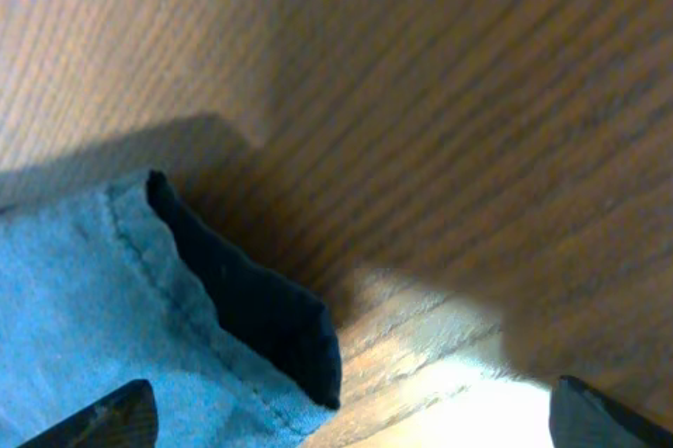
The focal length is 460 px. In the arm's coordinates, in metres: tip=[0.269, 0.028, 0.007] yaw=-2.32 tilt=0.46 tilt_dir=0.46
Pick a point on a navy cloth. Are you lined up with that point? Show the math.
Navy cloth: pixel (80, 294)
Going straight down, the gripper lands at: (386, 367)
Error right in the image ≈ -0.086 m
Error up in the image ≈ 0.012 m
Image right, in the arm's axes = (cos(yaw), sin(yaw)) = (cos(-2.32), sin(-2.32)) = (-0.681, -0.732)
Image up, in the arm's axes = (-sin(yaw), cos(yaw)) = (0.732, -0.681)
Move = error right × image right + error up × image up = -0.086 × (-0.681, -0.732) + 0.012 × (0.732, -0.681) = (0.067, 0.055) m
Goal = tip + move = (0.269, 0.028) + (0.067, 0.055) = (0.336, 0.083) m
Distance to move = √(0.067² + 0.055²) = 0.087 m
Lined up (within 0.02 m)? 0.087 ≥ 0.02, so no
